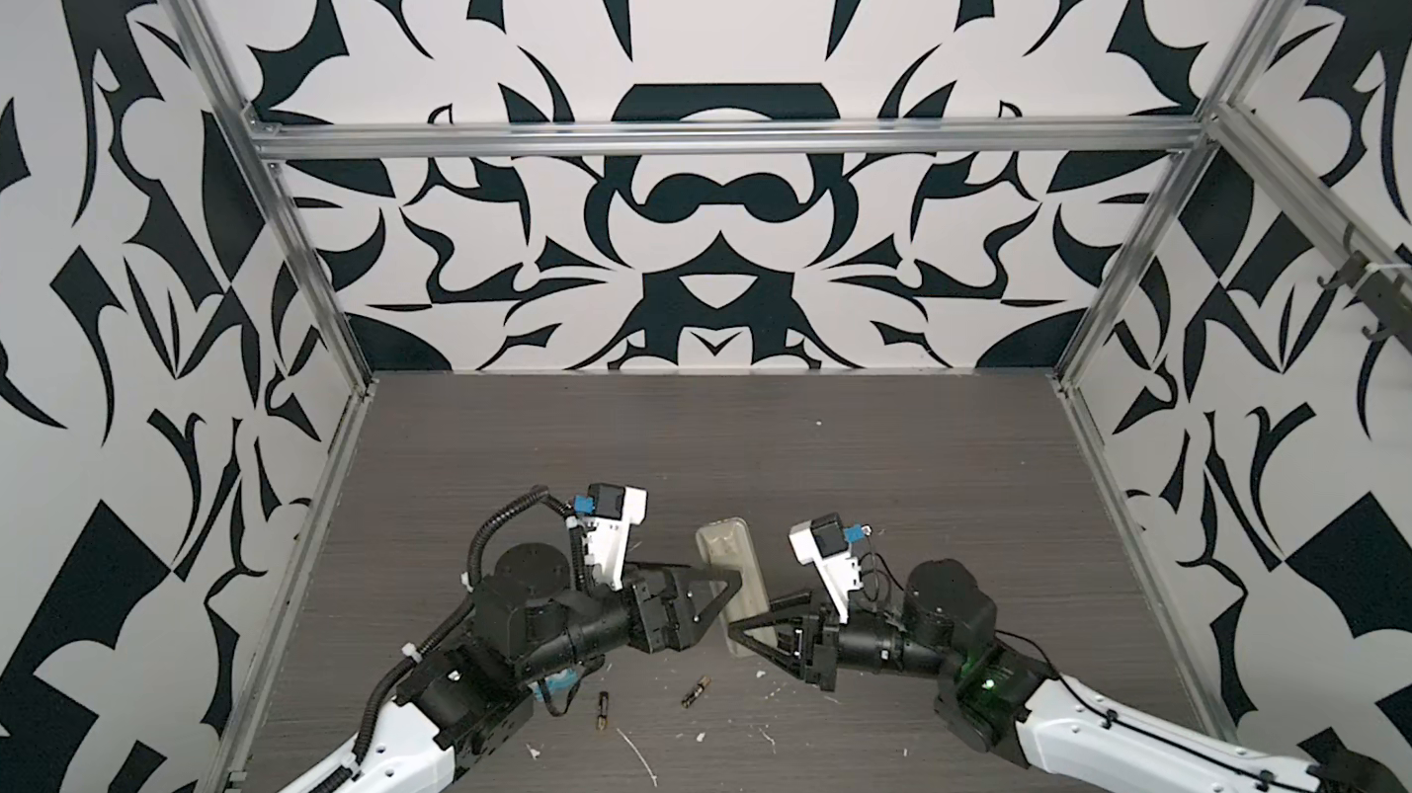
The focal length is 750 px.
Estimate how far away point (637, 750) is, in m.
0.86
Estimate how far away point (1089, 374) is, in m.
1.24
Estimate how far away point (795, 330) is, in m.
1.23
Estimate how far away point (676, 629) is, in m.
0.61
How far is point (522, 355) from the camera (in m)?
1.24
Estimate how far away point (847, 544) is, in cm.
67.4
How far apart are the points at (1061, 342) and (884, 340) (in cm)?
29.4
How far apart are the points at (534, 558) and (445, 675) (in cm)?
10.9
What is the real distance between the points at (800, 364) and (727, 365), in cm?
12.4
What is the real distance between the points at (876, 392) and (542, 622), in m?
0.82
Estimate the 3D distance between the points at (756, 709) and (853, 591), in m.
0.28
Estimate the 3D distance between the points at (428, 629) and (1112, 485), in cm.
103.6
